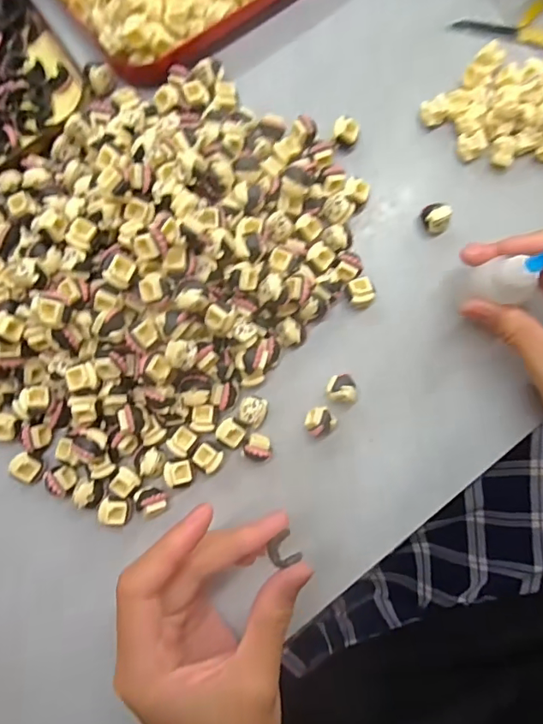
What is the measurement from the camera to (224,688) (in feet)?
0.661

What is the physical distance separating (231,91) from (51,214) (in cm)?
12.8

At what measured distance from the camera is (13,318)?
0.246 metres

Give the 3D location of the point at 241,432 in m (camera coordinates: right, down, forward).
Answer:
(-0.016, 0.038, 0.266)

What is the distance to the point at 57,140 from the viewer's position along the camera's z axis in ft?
0.899

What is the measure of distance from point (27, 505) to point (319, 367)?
17.6 centimetres

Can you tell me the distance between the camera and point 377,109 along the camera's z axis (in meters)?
0.303

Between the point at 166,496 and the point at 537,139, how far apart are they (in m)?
0.296

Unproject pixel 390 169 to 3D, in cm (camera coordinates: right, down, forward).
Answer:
(7.3, -11.8, 30.1)

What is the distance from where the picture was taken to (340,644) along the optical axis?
0.449 m

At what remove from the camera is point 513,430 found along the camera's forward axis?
0.280 metres

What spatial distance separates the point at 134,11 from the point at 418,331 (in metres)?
0.237

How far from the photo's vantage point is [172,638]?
0.681ft

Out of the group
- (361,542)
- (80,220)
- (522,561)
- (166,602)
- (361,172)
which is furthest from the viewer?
(522,561)

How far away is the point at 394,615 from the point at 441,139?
38.3 cm

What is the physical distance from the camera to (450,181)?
29.8 centimetres

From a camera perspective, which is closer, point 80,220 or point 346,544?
point 80,220

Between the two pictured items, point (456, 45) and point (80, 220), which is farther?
point (456, 45)

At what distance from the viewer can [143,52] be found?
0.918ft

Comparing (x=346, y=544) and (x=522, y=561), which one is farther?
(x=522, y=561)

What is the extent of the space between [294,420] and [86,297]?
0.424ft

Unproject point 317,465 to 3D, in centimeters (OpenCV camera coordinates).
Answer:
(2.6, 5.9, 27.9)

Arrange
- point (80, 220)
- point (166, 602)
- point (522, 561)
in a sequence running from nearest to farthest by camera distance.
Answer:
point (166, 602) → point (80, 220) → point (522, 561)
